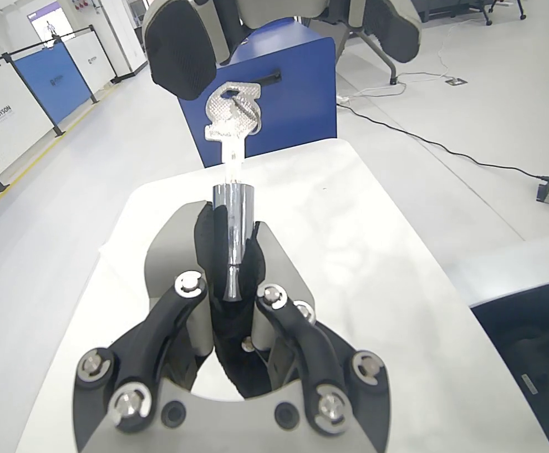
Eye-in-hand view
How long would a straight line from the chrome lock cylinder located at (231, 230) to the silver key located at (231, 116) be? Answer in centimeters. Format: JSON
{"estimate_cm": 6.3}

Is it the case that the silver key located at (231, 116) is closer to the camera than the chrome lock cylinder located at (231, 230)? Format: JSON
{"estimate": false}

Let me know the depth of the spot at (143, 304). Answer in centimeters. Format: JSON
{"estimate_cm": 38.6}

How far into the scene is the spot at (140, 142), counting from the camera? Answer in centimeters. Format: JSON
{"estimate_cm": 258.5}

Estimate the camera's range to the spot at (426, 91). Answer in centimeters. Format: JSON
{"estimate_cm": 223.4}

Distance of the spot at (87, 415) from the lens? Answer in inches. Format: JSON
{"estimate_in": 2.1}

